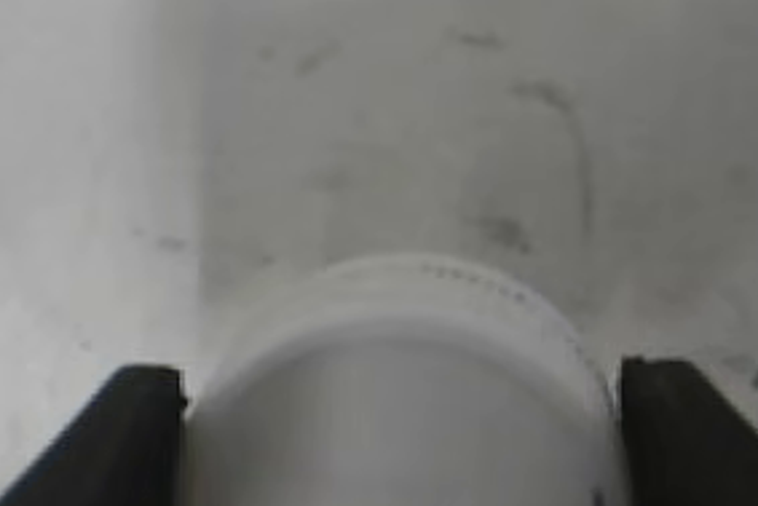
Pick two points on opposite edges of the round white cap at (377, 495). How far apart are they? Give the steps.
True size ~ 3.7 cm
Edge pixels: (183, 495), (628, 495)
Size in the image = 628 - 183 = 445 px
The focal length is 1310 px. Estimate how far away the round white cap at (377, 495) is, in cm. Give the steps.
Depth = focal length * true size / size in the image = 1310 * 3.7 / 445 = 10.9 cm
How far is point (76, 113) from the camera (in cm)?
13.2
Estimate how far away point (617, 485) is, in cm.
10.9
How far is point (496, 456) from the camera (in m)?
0.107
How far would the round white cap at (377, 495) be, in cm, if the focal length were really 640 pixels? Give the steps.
Depth = focal length * true size / size in the image = 640 * 3.7 / 445 = 5.3 cm
